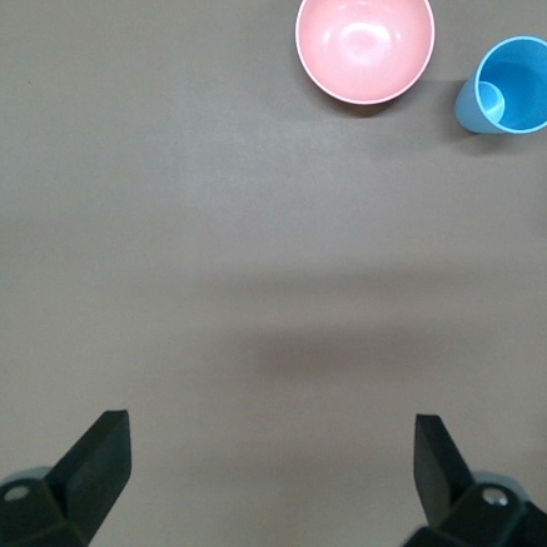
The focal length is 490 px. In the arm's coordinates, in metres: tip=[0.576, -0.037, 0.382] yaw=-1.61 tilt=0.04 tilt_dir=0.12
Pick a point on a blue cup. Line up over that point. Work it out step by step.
Blue cup: pixel (518, 89)
Going straight down, the gripper lands at: (297, 275)
Gap right in the picture: about 0.227 m
Gap up in the picture: about 0.191 m
Picture right, in the arm's axes = (cos(yaw), sin(yaw)) = (cos(-1.61), sin(-1.61)) = (-0.039, -0.999)
Picture up, in the arm's axes = (-sin(yaw), cos(yaw)) = (0.999, -0.039)
Move = gap right * picture right + gap up * picture up = 0.227 * (-0.039, -0.999) + 0.191 * (0.999, -0.039) = (0.182, -0.234) m
Goal = tip + move = (0.576, -0.037) + (0.182, -0.234) = (0.758, -0.271) m
Length of the move = sqrt(0.182^2 + (-0.234)^2) = 0.296 m
Lined up to begin with (within 0.02 m)? 0.296 >= 0.02, so no
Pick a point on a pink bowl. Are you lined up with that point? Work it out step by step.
Pink bowl: pixel (364, 33)
Going straight down, the gripper lands at: (297, 275)
Gap right in the picture: about 0.074 m
Gap up in the picture: about 0.256 m
Picture right, in the arm's axes = (cos(yaw), sin(yaw)) = (cos(-1.61), sin(-1.61)) = (-0.039, -0.999)
Picture up, in the arm's axes = (-sin(yaw), cos(yaw)) = (0.999, -0.039)
Move = gap right * picture right + gap up * picture up = 0.074 * (-0.039, -0.999) + 0.256 * (0.999, -0.039) = (0.253, -0.084) m
Goal = tip + move = (0.576, -0.037) + (0.253, -0.084) = (0.829, -0.121) m
Length of the move = sqrt(0.253^2 + (-0.084)^2) = 0.267 m
Lined up (within 0.02 m)? 0.267 >= 0.02, so no
